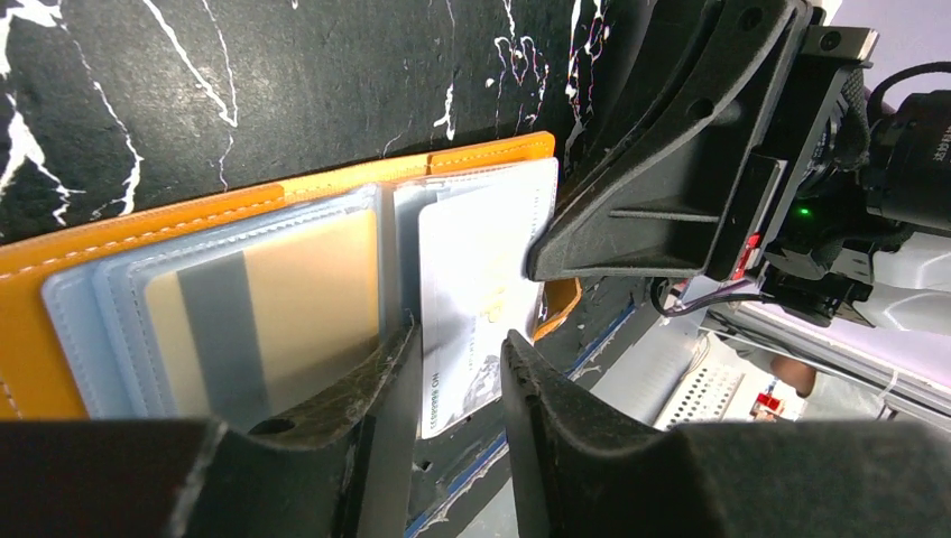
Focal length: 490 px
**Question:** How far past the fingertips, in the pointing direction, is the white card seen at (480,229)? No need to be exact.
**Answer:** Looks like 2 cm.

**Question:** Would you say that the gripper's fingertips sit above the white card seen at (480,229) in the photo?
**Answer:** No.

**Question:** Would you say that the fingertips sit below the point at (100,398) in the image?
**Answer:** No.

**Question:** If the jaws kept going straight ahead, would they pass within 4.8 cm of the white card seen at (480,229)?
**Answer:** yes

